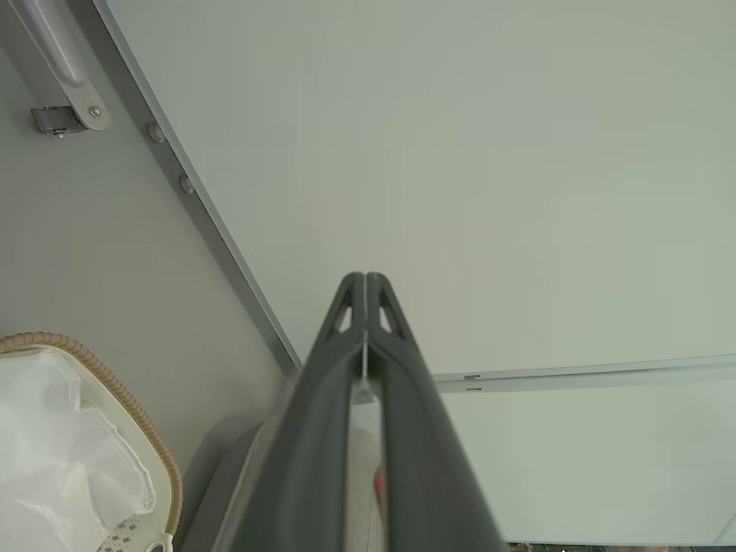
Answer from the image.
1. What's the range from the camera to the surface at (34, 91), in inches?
about 18.1in
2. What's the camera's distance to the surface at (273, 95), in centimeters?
about 54.7cm
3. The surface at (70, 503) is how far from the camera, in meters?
about 0.402m
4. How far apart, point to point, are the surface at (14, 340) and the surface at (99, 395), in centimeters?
about 11.4cm
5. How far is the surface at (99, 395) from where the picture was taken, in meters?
about 0.383m
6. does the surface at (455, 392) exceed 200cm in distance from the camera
no
